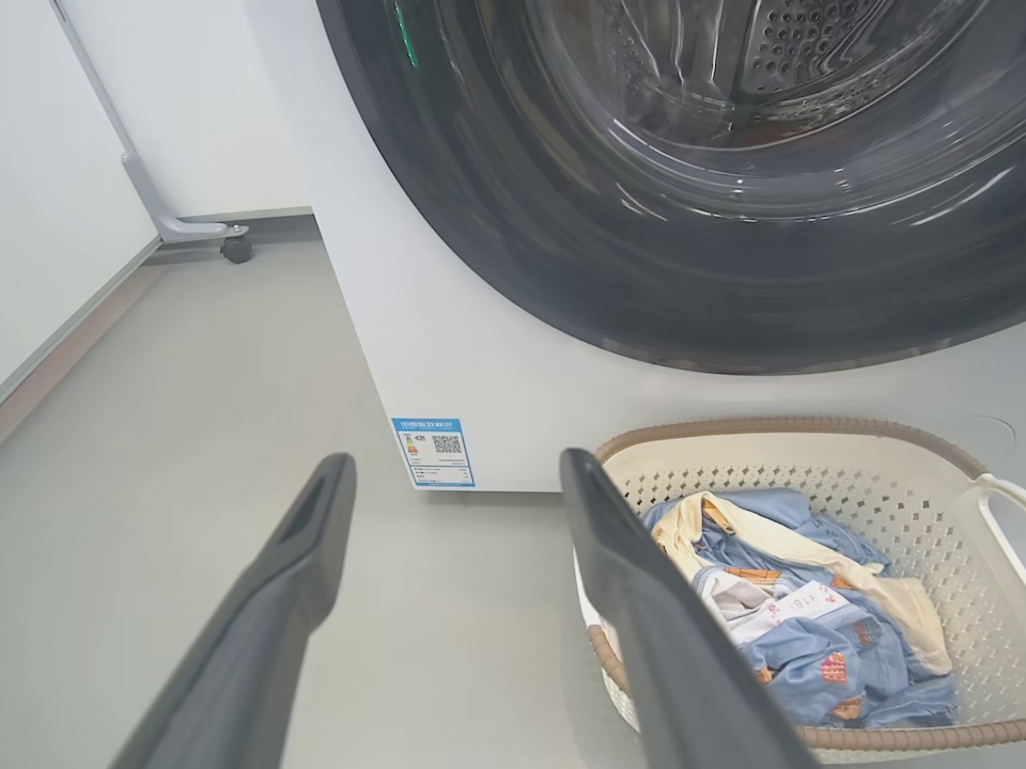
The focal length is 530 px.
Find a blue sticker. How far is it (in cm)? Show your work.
Pixel: (434, 451)
Opposite edges: (405, 460), (465, 445)
Apparent span = sqrt((465 - 405)^2 + (460 - 445)^2) = 62 px
Real span ≈ 5.7 cm
Depth = focal length * real span / apparent span = 530 * 5.7 / 62 = 48.7 cm
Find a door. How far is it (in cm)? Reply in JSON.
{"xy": [620, 288], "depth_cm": 30.7}
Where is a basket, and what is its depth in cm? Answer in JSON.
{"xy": [832, 427], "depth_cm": 36.7}
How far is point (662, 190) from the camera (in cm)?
28.7
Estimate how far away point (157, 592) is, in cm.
50.5
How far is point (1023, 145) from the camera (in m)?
0.236
